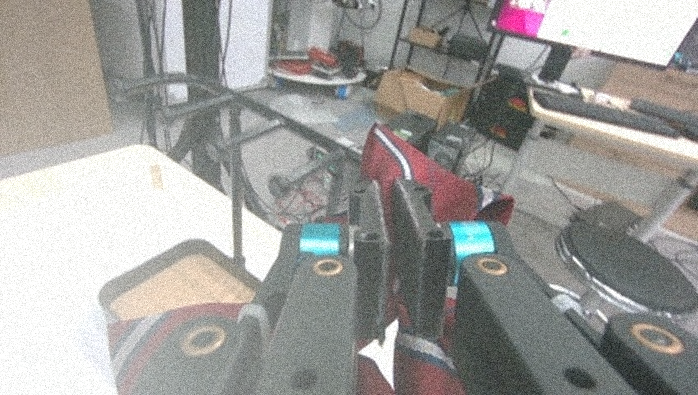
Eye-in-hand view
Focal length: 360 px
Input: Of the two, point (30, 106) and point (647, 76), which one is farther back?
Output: point (647, 76)
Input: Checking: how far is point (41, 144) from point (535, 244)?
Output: 228 cm
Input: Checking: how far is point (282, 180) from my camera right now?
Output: 17 cm
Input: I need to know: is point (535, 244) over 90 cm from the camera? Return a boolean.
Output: true
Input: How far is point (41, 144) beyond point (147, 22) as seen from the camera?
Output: 57 cm
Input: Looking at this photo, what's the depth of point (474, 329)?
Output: 6 cm
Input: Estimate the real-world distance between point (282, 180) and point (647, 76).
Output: 237 cm
